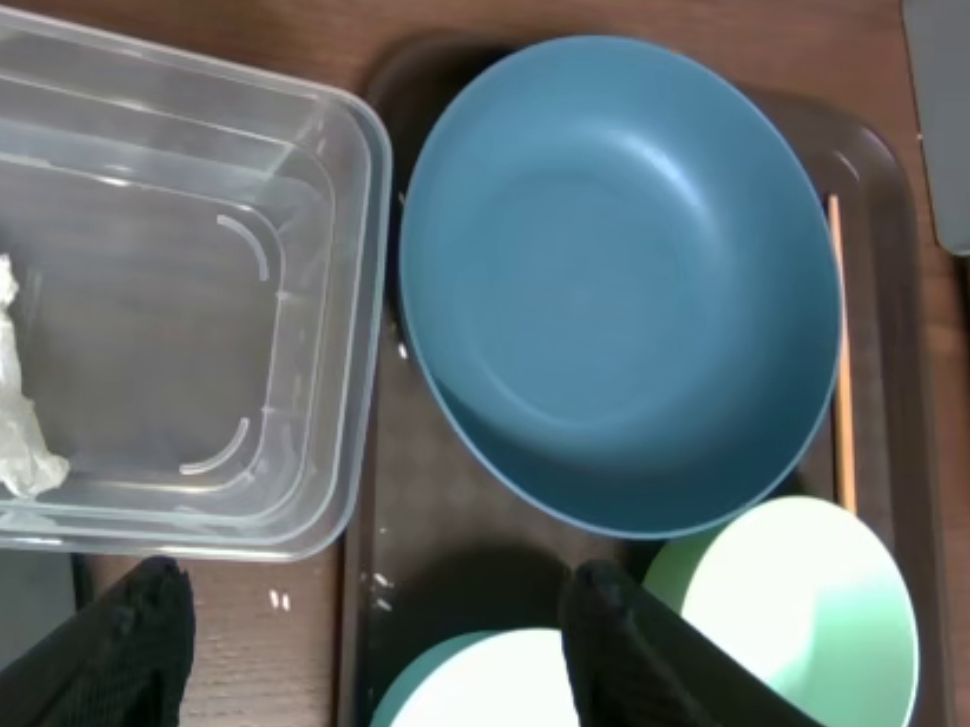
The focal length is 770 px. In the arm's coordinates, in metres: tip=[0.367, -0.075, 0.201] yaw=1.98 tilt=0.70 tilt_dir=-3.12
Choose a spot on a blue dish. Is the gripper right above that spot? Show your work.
Blue dish: at (621, 279)
Where the gripper would land: (205, 511)
Offset right in the image ≈ 0.182 m
Offset up in the image ≈ 0.104 m
Image right, in the arm's axes = (cos(yaw), sin(yaw)) = (cos(1.98), sin(1.98)) = (-0.398, 0.917)
Image up, in the arm's axes = (-sin(yaw), cos(yaw)) = (-0.917, -0.398)
Move = offset right × image right + offset up × image up = 0.182 × (-0.398, 0.917) + 0.104 × (-0.917, -0.398) = (-0.168, 0.126) m
New position = tip + move = (0.367, -0.075) + (-0.168, 0.126) = (0.199, 0.051) m
Distance to move = √((-0.168)² + 0.126²) = 0.210 m
Lined up (within 0.02 m)? 0.210 ≥ 0.02, so no
